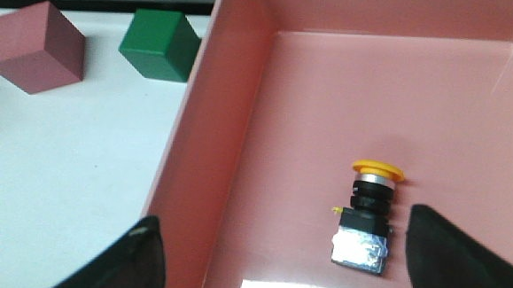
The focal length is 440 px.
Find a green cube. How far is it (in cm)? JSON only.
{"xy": [160, 43], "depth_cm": 38.0}
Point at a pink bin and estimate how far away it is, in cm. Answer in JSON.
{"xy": [416, 58], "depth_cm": 37.3}
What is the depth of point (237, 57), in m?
0.345
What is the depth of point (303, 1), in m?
0.367
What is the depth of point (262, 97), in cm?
38.7
